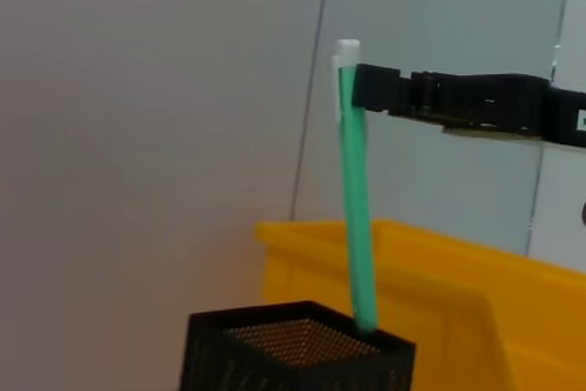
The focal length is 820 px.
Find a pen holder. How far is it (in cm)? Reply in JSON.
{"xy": [293, 366], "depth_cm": 31.0}
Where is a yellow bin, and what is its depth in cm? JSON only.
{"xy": [513, 333], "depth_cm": 56.7}
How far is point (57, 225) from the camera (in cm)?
47.3
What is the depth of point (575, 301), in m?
0.543
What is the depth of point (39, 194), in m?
0.462
